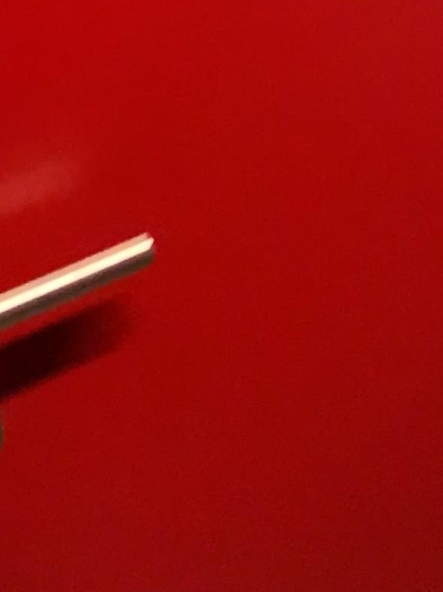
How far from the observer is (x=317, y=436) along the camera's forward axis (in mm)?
995

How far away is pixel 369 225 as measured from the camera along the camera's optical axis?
0.90 meters

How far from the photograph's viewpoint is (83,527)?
90 cm

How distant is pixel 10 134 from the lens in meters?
0.69

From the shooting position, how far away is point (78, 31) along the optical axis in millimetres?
685

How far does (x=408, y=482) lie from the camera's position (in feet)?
3.63

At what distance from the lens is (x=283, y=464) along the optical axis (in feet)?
3.25

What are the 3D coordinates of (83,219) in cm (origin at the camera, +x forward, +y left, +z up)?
(75, 9, 5)

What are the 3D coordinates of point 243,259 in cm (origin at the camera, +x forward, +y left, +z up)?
(85, -2, 3)

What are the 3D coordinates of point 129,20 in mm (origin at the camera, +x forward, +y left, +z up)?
(700, 54, 162)

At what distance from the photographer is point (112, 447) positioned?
87 cm

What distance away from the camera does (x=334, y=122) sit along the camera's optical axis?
0.83 metres
